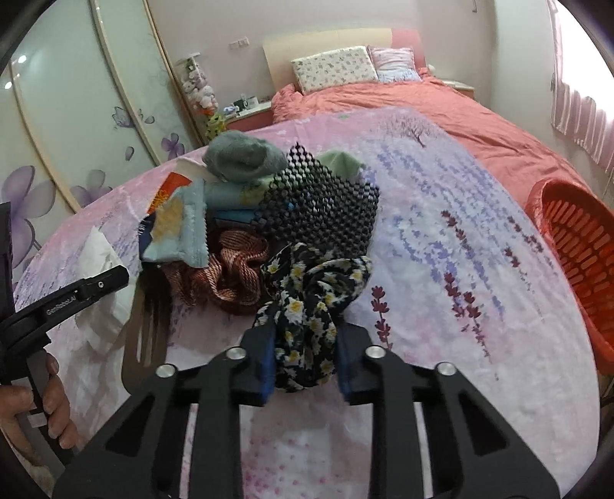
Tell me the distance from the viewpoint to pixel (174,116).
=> 161.9 centimeters.
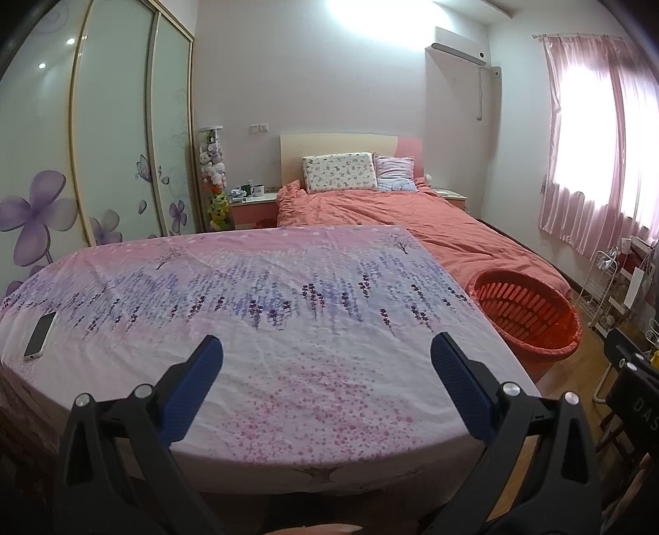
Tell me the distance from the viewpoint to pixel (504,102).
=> 201.3 centimeters.
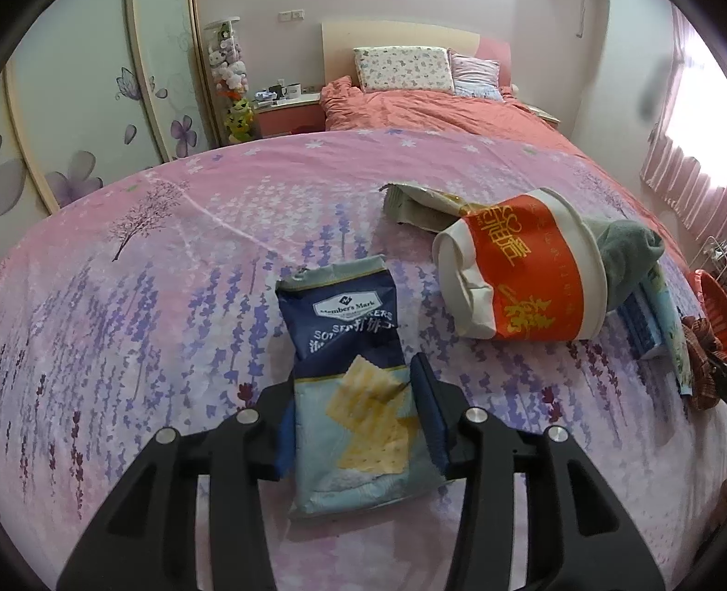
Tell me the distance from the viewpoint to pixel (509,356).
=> 13.0 centimeters.
